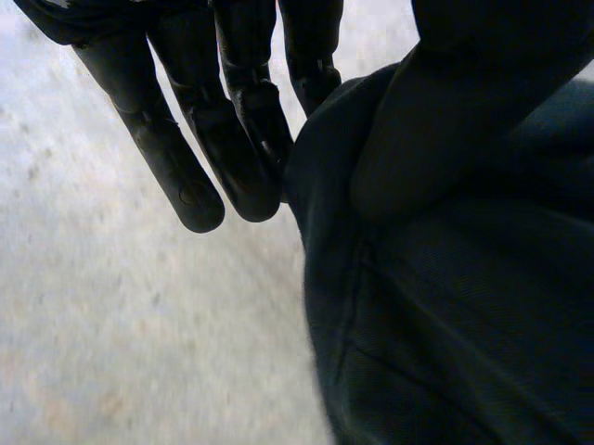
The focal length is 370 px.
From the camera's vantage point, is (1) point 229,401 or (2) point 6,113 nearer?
(1) point 229,401

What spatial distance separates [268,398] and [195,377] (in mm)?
102

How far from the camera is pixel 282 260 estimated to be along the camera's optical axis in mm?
570

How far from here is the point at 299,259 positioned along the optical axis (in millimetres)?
574

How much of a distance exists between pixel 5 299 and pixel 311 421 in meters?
0.442

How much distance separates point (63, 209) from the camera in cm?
54.7

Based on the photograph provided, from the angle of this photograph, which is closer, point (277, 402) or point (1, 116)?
point (277, 402)

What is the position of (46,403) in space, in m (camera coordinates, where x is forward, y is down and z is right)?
(0.445, 0.220, -0.310)

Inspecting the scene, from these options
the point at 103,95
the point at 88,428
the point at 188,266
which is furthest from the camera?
the point at 103,95

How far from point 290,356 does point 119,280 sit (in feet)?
0.874

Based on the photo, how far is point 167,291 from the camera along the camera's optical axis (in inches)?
20.58

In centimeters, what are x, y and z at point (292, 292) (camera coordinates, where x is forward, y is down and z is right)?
(55.1, 10.1, -0.8)

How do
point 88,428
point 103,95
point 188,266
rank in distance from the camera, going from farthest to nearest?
point 103,95, point 188,266, point 88,428

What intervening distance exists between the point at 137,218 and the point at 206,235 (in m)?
0.108

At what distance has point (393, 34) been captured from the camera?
0.833m

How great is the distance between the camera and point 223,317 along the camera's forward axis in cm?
52.1

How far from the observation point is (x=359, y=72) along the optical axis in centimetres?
76.5

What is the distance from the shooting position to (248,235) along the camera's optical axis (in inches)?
22.72

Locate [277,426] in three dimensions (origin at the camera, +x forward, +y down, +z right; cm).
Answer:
(47.5, 26.5, -2.7)

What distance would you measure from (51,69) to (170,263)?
0.434m

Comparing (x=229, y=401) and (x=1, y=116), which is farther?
(x=1, y=116)

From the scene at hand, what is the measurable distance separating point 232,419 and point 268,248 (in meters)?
0.242

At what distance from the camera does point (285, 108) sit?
0.695m
